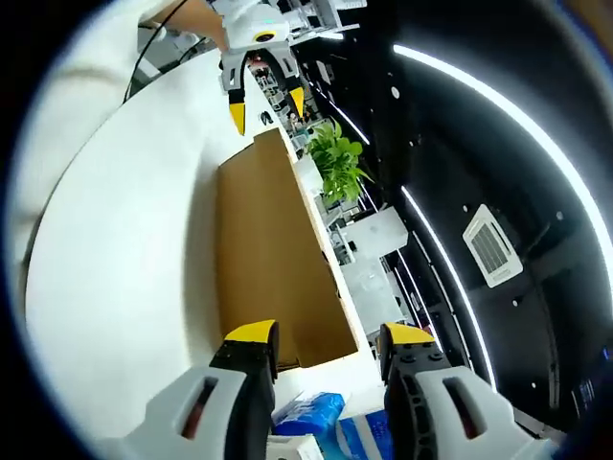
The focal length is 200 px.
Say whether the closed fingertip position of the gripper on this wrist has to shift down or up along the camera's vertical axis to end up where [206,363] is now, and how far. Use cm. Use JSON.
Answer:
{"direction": "down", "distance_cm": 4.6}

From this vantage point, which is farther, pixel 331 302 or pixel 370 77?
pixel 370 77

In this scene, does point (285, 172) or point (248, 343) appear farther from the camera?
point (285, 172)

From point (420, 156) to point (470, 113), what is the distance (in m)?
1.549

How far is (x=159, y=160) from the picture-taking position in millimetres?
145

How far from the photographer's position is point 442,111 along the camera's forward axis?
200.0 centimetres

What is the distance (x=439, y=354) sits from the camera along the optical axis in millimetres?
61

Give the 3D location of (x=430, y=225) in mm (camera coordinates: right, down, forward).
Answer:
(2238, -160, 3782)

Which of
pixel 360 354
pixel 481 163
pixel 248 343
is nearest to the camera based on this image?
pixel 248 343

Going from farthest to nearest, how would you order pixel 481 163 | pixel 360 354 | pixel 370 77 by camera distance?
pixel 370 77, pixel 481 163, pixel 360 354

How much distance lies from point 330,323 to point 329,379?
271 mm

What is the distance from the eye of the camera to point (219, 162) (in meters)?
0.281

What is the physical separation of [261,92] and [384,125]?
3.242 metres

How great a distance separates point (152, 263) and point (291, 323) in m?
0.118

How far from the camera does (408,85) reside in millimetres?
2288

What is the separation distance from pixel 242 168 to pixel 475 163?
2.752 m

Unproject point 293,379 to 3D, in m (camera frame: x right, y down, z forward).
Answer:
(-0.039, 0.192, 0.213)

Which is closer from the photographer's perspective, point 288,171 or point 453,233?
point 288,171

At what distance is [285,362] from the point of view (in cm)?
12.6

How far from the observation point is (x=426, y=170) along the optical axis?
3.121 m

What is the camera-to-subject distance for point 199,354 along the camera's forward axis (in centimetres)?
11.3

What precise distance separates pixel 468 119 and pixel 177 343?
277.9cm

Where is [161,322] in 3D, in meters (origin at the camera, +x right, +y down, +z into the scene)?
(-0.112, 0.062, 0.095)

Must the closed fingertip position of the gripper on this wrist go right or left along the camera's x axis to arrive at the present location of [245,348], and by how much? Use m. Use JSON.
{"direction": "left", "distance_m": 0.047}

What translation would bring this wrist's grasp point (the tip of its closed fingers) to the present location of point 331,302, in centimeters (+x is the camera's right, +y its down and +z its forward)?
(-0.5, -0.6, 1.1)

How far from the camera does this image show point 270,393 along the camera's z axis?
6.4 centimetres

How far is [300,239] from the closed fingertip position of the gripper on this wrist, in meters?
0.072
